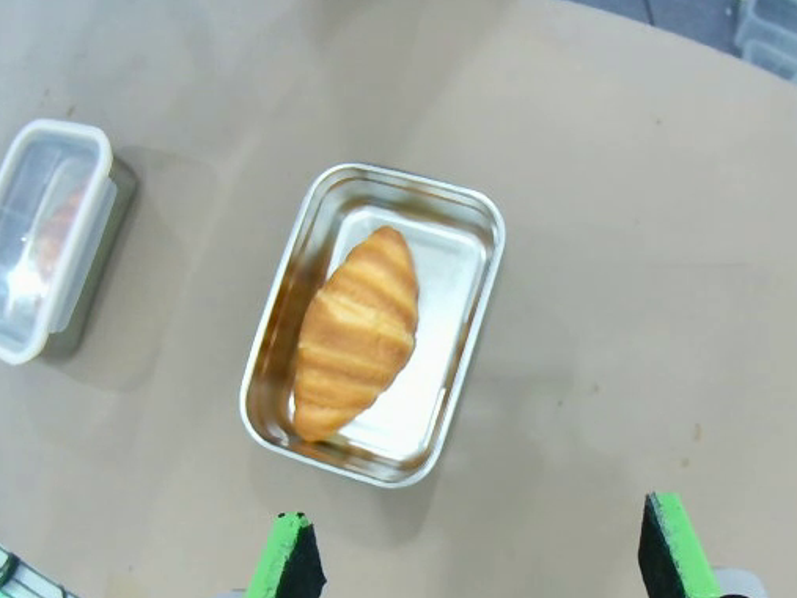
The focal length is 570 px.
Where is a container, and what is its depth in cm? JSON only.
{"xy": [390, 447], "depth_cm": 38.0}
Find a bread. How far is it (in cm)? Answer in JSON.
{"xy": [359, 326], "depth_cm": 33.6}
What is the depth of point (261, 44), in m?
0.398
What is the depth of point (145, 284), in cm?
39.2
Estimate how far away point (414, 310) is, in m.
0.360
